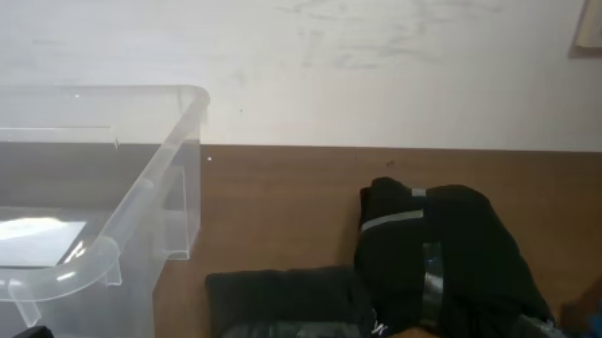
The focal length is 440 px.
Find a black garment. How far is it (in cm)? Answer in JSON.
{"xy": [489, 294], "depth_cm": 29.2}
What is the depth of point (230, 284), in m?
0.327
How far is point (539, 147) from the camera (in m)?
0.598
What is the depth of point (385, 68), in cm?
56.4
